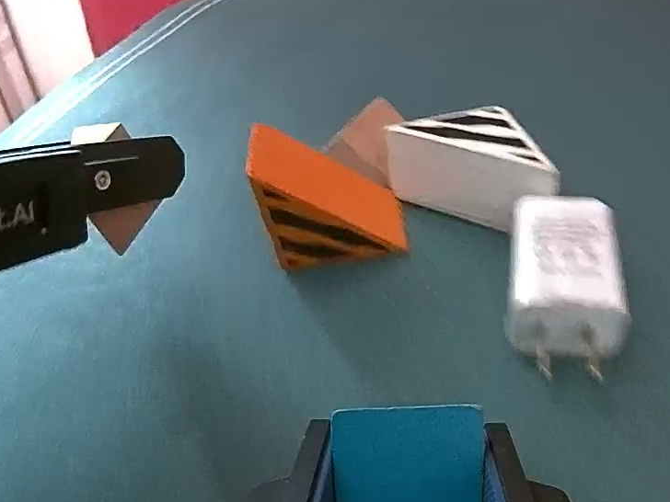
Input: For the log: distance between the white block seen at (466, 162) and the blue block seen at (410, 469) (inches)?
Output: 4.0 inches
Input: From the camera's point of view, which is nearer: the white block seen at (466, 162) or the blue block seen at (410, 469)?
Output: The blue block
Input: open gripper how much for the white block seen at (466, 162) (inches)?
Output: 1.5 inches
